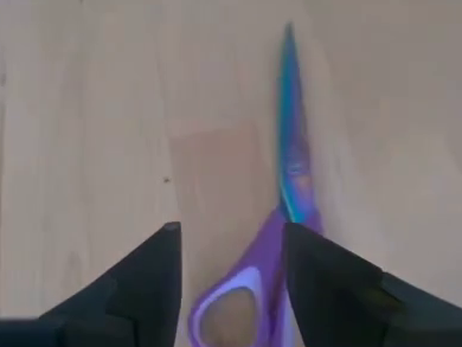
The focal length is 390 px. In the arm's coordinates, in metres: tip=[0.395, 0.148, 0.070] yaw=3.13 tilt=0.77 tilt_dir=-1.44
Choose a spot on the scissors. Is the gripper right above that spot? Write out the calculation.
Scissors: pixel (256, 274)
Spot straight below the gripper: (242, 280)
Error right in the image ≈ 0.007 m
Error up in the image ≈ 0.003 m
Image right, in the arm's axes = (cos(yaw), sin(yaw)) = (cos(3.13), sin(3.13)) = (-1.000, 0.012)
Image up, in the arm's axes = (-sin(yaw), cos(yaw)) = (-0.012, -1.000)
Move = error right × image right + error up × image up = 0.007 × (-1.000, 0.012) + 0.003 × (-0.012, -1.000) = (-0.007, -0.003) m
Target = tip + move = (0.395, 0.148) + (-0.007, -0.003) = (0.388, 0.145) m
Distance to move = √((-0.007)² + (-0.003)²) = 0.008 m
Lined up (within 0.02 m)? 0.008 < 0.02, so yes
